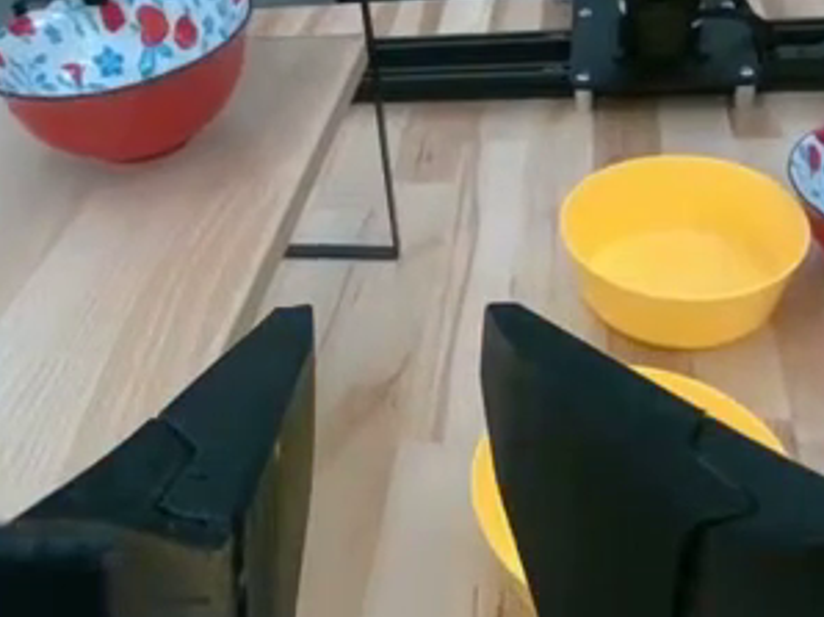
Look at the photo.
Operator: How much distance separates the camera from the bowl at [147, 89]? (in centimetres) Digits only.
Robot: 34.2
Operator: The bowl at [147, 89] width? (in centimetres) Digits only.
Robot: 9.6
